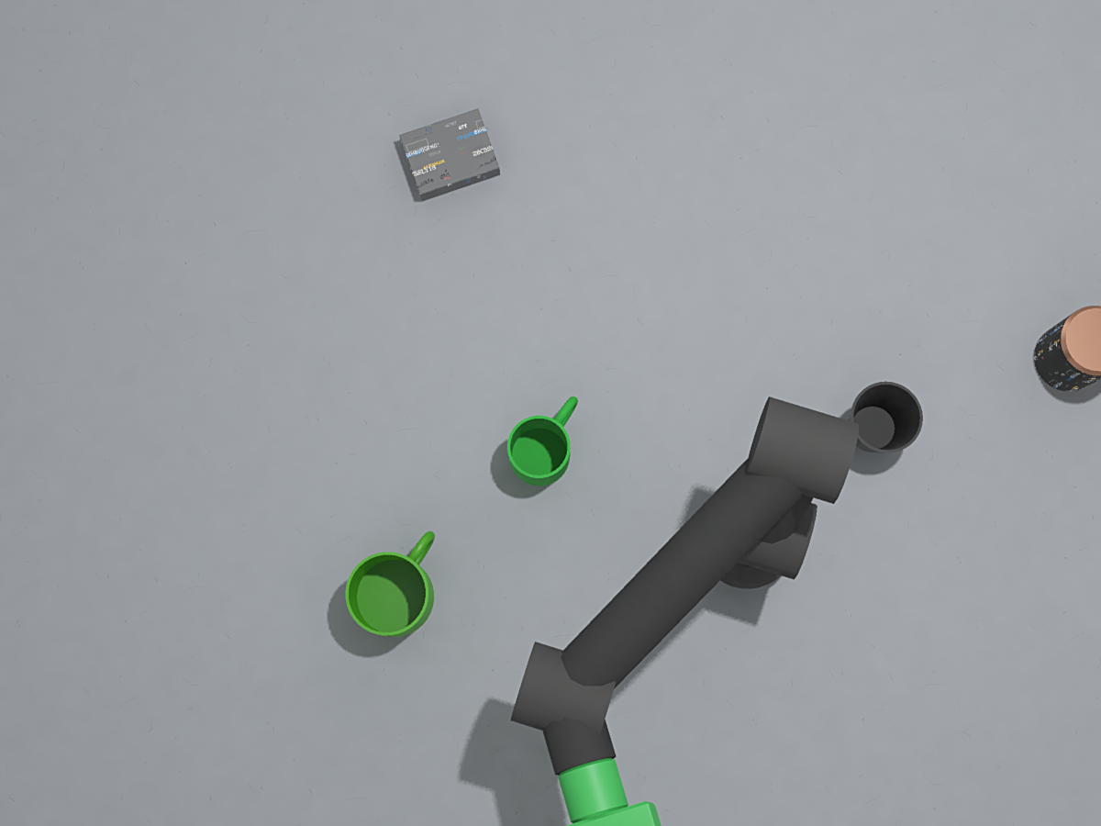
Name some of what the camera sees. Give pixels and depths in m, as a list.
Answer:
- box (450, 154): 1.887 m
- mug (541, 447): 1.863 m

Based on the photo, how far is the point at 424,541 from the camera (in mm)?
1783

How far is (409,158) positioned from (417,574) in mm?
456

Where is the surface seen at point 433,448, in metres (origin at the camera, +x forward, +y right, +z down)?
(1.867, -0.127, 0.038)

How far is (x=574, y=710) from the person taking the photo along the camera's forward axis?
1593 millimetres

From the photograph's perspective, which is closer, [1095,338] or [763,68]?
[1095,338]

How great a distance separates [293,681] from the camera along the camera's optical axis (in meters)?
1.830

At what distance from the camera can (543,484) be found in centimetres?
184.3

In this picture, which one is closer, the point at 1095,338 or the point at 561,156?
the point at 1095,338

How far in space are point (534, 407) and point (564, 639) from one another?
0.254m

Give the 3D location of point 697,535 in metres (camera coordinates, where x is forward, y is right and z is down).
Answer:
(1.567, 0.135, 0.112)

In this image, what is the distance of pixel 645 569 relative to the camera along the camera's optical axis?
5.225 feet

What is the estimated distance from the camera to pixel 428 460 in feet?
6.119

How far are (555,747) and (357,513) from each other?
0.391 metres

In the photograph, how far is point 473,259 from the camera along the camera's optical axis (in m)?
1.899

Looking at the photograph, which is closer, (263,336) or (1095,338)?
(1095,338)

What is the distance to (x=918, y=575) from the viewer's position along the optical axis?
184.4 centimetres

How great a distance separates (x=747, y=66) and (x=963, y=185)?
0.906ft
